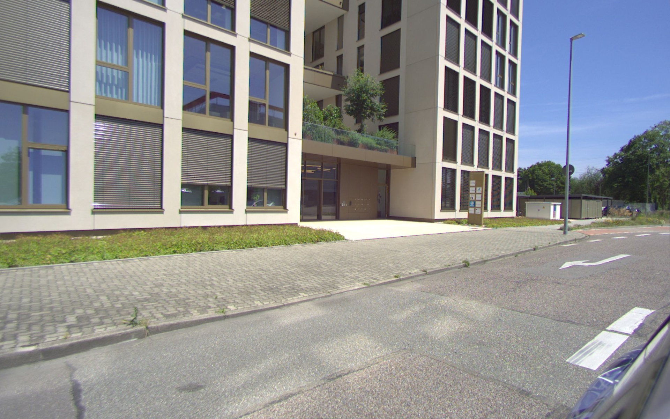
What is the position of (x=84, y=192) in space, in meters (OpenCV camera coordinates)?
(-7.82, -0.40, 11.03)

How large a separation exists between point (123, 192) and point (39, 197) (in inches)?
87.0

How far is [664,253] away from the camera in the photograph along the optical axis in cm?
1130

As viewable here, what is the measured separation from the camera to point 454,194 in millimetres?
26193

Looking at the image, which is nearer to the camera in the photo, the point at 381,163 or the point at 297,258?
the point at 297,258

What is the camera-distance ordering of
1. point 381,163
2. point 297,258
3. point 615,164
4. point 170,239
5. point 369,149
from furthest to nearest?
point 615,164 → point 381,163 → point 369,149 → point 170,239 → point 297,258

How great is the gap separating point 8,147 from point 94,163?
213cm

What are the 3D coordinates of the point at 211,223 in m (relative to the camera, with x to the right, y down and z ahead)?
(-4.71, 0.69, 13.76)

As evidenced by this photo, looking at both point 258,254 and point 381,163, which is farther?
point 381,163

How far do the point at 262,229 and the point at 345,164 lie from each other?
38.4 ft

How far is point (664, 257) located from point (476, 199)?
12959 millimetres

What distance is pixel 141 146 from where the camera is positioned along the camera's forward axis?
1213 cm

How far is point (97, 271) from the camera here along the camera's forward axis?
6912 millimetres

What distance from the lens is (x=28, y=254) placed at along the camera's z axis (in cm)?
764

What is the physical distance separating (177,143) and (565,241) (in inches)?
647

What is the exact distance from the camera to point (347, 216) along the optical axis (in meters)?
24.2

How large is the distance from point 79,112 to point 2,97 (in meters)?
1.77

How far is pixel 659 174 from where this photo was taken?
57.9 m

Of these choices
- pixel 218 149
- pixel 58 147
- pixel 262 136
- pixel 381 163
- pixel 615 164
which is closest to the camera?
pixel 58 147

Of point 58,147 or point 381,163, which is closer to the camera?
point 58,147

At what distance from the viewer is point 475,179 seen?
23729mm

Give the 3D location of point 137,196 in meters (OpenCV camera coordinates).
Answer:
(-6.75, -0.31, 12.13)

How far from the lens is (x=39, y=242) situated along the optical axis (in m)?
8.98
